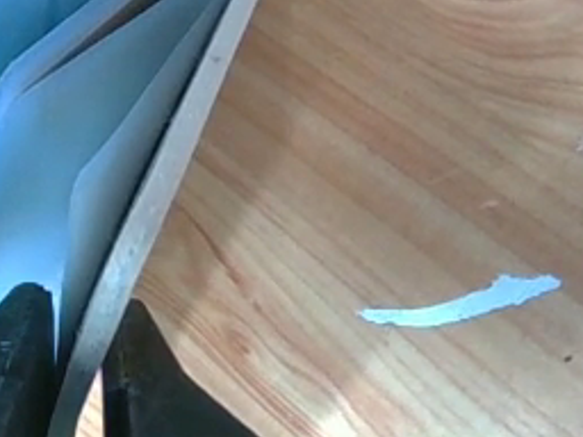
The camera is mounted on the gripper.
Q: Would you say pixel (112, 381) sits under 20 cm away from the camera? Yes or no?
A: Yes
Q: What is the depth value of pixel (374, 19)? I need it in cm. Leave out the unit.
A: 14.9
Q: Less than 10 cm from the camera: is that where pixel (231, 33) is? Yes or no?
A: No
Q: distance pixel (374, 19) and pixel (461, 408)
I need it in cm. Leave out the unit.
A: 6.6
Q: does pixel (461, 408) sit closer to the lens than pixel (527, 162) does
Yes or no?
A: No
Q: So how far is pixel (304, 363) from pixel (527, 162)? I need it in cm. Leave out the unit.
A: 5.8
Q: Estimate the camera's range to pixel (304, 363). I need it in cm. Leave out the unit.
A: 18.2
